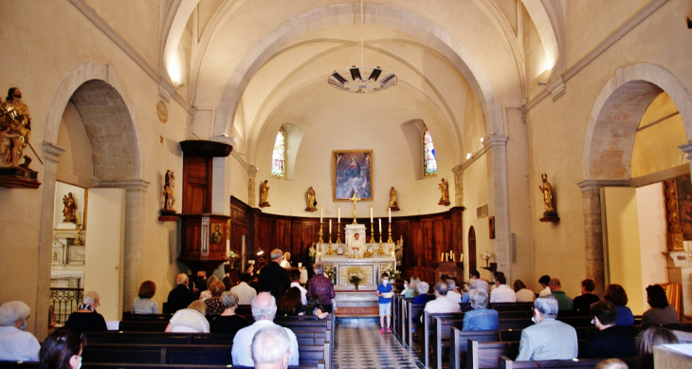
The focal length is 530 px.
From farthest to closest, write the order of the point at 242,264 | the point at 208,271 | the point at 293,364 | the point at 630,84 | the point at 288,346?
1. the point at 242,264
2. the point at 208,271
3. the point at 630,84
4. the point at 293,364
5. the point at 288,346

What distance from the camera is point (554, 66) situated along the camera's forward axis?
1095 cm

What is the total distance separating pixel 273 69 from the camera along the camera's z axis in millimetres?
16969

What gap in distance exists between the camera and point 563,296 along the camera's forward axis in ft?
24.6

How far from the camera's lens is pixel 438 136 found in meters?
20.0

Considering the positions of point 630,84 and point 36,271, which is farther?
point 630,84

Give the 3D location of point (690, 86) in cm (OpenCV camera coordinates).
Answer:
(441, -125, 684)

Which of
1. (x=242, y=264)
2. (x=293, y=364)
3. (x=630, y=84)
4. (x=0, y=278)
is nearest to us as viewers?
(x=293, y=364)

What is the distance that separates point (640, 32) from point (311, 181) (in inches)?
613

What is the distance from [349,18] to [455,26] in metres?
2.72

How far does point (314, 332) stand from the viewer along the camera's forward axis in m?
5.97

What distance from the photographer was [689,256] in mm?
10742

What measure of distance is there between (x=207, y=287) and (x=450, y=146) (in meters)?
11.8

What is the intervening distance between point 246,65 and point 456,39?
5322mm

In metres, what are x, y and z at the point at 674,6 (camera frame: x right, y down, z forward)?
(4.40, -2.39, 7.15)

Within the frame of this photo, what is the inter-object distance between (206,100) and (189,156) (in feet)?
5.35

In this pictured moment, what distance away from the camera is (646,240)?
11625 millimetres

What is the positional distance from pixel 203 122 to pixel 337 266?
6928mm

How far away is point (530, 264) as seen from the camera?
12625 mm

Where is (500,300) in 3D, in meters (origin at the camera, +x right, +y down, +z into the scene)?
(2.51, 1.87, 8.64)

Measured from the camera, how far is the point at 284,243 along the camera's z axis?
2081 centimetres

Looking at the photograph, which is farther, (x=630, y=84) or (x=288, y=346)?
(x=630, y=84)

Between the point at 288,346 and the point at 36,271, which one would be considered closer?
the point at 288,346
